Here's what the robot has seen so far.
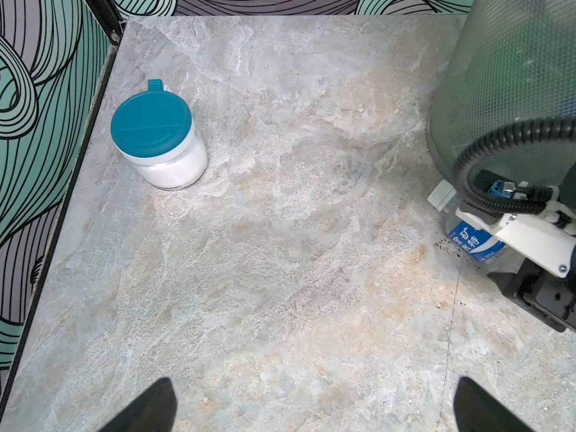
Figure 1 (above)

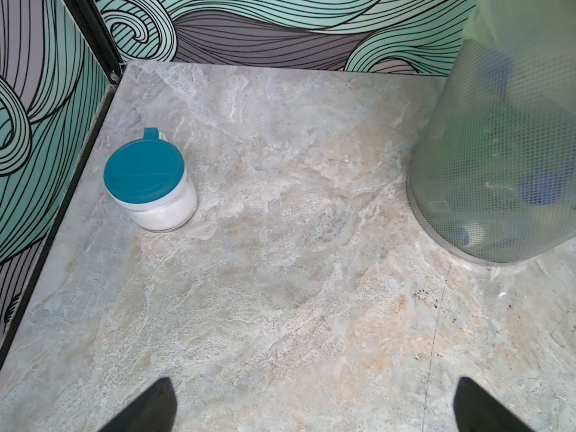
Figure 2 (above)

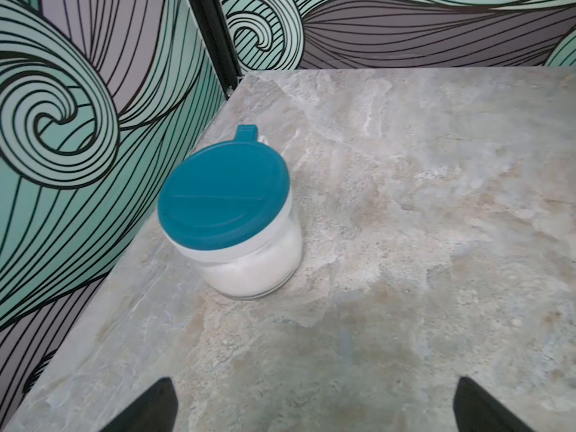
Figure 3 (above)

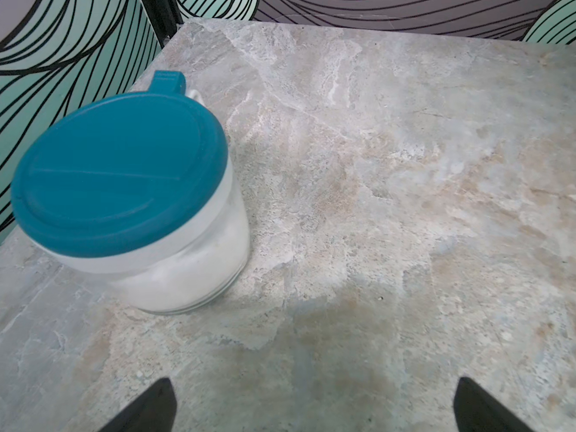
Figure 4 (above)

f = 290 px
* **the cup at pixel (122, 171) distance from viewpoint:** 126 millimeters
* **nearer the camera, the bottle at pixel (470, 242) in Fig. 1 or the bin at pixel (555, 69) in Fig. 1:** the bin
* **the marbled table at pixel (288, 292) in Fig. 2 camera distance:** 358 millimeters
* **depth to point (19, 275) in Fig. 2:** 408 millimeters
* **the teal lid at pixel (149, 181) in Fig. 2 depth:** 341 millimeters
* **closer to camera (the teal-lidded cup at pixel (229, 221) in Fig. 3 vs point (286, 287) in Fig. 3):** the teal-lidded cup at pixel (229, 221) in Fig. 3
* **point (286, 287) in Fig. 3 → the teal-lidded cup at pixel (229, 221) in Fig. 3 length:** 80 millimeters
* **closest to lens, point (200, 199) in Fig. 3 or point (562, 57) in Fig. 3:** point (200, 199) in Fig. 3
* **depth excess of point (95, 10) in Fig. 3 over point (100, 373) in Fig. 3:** 84 millimeters
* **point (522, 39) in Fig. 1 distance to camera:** 226 millimeters
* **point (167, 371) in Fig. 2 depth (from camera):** 320 millimeters
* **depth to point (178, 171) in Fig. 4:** 124 millimeters
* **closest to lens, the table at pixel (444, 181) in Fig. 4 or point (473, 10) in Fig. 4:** the table at pixel (444, 181) in Fig. 4
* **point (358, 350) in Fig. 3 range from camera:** 187 millimeters
